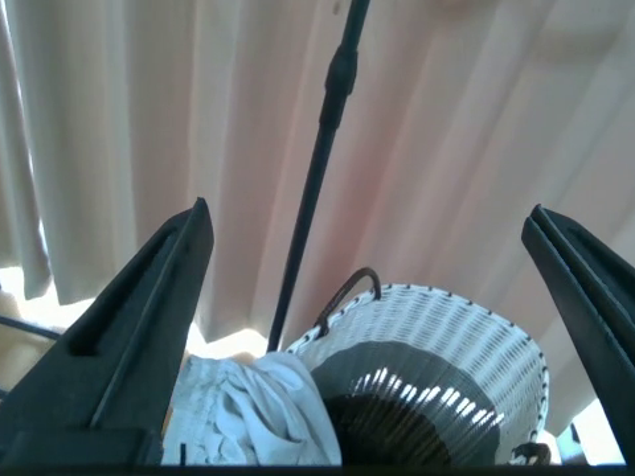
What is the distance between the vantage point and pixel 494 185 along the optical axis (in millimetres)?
788

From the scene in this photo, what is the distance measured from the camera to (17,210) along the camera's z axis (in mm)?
856

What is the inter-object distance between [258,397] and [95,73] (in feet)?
1.827

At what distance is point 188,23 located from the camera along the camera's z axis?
0.642 meters

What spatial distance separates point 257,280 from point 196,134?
34.5cm

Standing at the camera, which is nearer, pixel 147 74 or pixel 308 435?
pixel 308 435

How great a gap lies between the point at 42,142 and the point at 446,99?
2.272 ft

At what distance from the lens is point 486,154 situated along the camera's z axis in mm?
751

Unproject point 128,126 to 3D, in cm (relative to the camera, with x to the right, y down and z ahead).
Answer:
(-30.8, -18.3, 71.9)

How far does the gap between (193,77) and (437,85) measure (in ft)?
1.278

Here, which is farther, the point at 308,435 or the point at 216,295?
the point at 216,295

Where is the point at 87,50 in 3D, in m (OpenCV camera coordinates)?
(-0.347, -0.284, 0.666)

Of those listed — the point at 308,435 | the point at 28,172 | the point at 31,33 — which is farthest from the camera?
the point at 28,172

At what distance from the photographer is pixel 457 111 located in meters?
0.706

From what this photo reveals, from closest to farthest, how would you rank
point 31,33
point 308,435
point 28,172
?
point 308,435 < point 31,33 < point 28,172

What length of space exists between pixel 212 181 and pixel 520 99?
1.815ft

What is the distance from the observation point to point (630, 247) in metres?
0.783

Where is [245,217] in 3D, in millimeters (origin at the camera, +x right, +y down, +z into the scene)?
(-137, -38, 836)

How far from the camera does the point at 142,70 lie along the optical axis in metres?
0.674

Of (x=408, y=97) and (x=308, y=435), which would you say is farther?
(x=408, y=97)

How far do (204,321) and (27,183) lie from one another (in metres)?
0.454

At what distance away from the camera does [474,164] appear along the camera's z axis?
2.507ft

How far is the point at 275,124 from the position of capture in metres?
0.723
